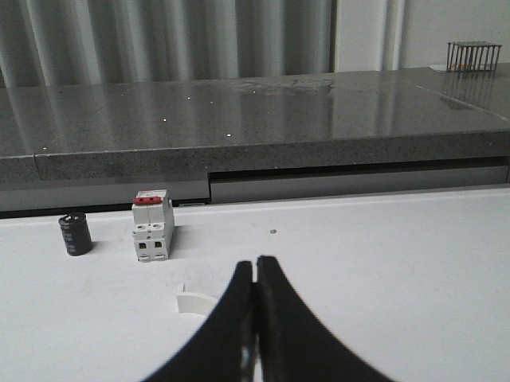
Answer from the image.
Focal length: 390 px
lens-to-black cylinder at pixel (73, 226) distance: 47.0 cm
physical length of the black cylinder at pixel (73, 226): 5.2 cm
